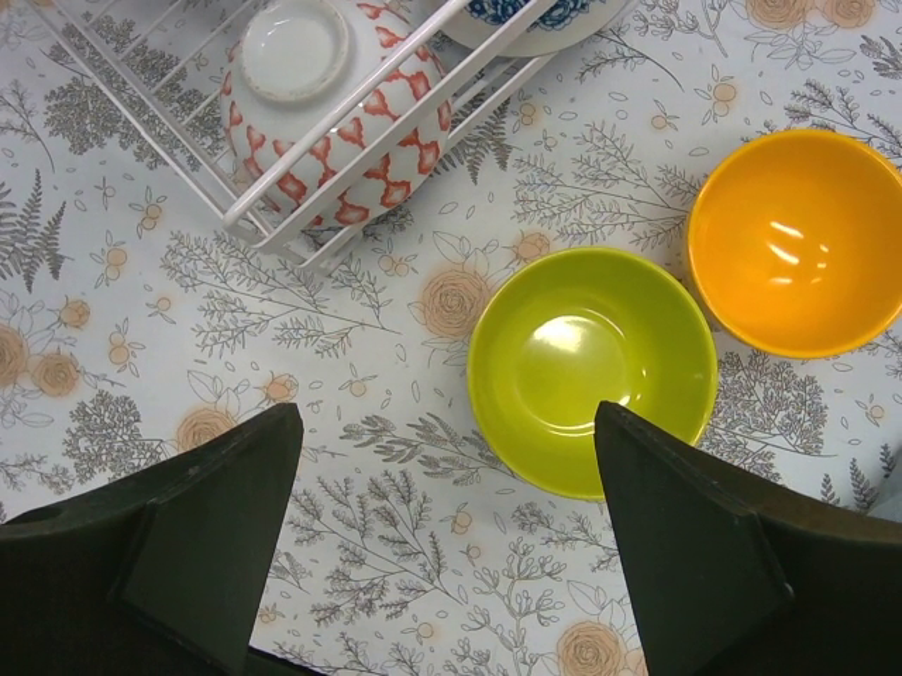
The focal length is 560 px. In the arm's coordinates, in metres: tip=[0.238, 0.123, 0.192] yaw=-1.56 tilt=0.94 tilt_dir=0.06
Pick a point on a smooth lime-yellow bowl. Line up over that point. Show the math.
Smooth lime-yellow bowl: pixel (589, 327)
Spot straight below the gripper: (462, 401)
Error right in the image ≈ 0.064 m
Error up in the image ≈ 0.037 m
Image right, in the arm's axes = (cos(yaw), sin(yaw)) = (cos(-1.56), sin(-1.56)) = (0.011, -1.000)
Image up, in the arm's axes = (-sin(yaw), cos(yaw)) = (1.000, 0.011)
Move = error right × image right + error up × image up = 0.064 × (0.011, -1.000) + 0.037 × (1.000, 0.011) = (0.038, -0.064) m
Goal = tip + move = (0.238, 0.123) + (0.038, -0.064) = (0.276, 0.059) m
Distance to move = √(0.038² + (-0.064)²) = 0.074 m
Lined up before moving (within 0.02 m)? 0.074 ≥ 0.02, so no
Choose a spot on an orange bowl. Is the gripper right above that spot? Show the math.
Orange bowl: pixel (797, 218)
Spot straight below the gripper: (462, 401)
Error right in the image ≈ 0.177 m
Error up in the image ≈ 0.097 m
Image right, in the arm's axes = (cos(yaw), sin(yaw)) = (cos(-1.56), sin(-1.56)) = (0.011, -1.000)
Image up, in the arm's axes = (-sin(yaw), cos(yaw)) = (1.000, 0.011)
Move = error right × image right + error up × image up = 0.177 × (0.011, -1.000) + 0.097 × (1.000, 0.011) = (0.099, -0.176) m
Goal = tip + move = (0.238, 0.123) + (0.099, -0.176) = (0.337, -0.053) m
Distance to move = √(0.099² + (-0.176)²) = 0.202 m
Lined up (within 0.02 m)? 0.202 ≥ 0.02, so no
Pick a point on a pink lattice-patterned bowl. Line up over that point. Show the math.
Pink lattice-patterned bowl: pixel (302, 55)
Spot straight below the gripper: (462, 401)
Error right in the image ≈ -0.067 m
Error up in the image ≈ 0.146 m
Image right, in the arm's axes = (cos(yaw), sin(yaw)) = (cos(-1.56), sin(-1.56)) = (0.011, -1.000)
Image up, in the arm's axes = (-sin(yaw), cos(yaw)) = (1.000, 0.011)
Move = error right × image right + error up × image up = -0.067 × (0.011, -1.000) + 0.146 × (1.000, 0.011) = (0.145, 0.069) m
Goal = tip + move = (0.238, 0.123) + (0.145, 0.069) = (0.383, 0.192) m
Distance to move = √(0.145² + 0.069²) = 0.161 m
Lined up before moving (within 0.02 m)? 0.161 ≥ 0.02, so no
